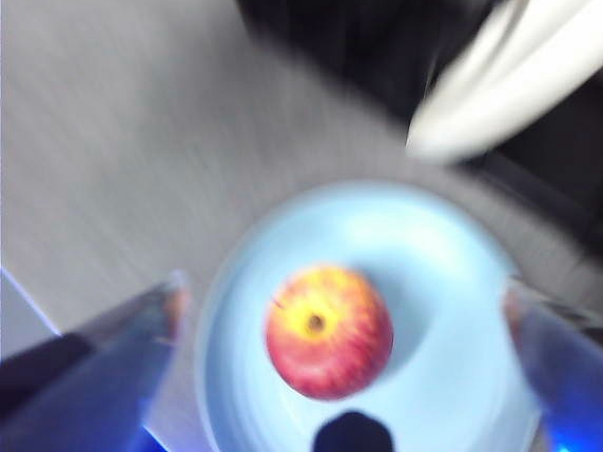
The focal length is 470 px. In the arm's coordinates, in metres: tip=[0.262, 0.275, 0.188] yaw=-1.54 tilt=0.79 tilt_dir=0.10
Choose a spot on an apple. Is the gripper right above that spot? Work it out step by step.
Apple: pixel (329, 331)
Spot straight below the gripper: (358, 341)
Gap right in the picture ≈ -0.015 m
Gap up in the picture ≈ 0.005 m
Picture right, in the arm's axes = (cos(yaw), sin(yaw)) = (cos(-1.54), sin(-1.54)) = (0.031, -1.000)
Picture up, in the arm's axes = (-sin(yaw), cos(yaw)) = (1.000, 0.031)
Move = gap right * picture right + gap up * picture up = -0.015 * (0.031, -1.000) + 0.005 * (1.000, 0.031) = (0.005, 0.015) m
New position = tip + move = (0.262, 0.275) + (0.005, 0.015) = (0.267, 0.290) m
Length of the move = sqrt(0.005^2 + 0.015^2) = 0.016 m
Lined up (within 0.02 m)? 0.016 < 0.02, so yes
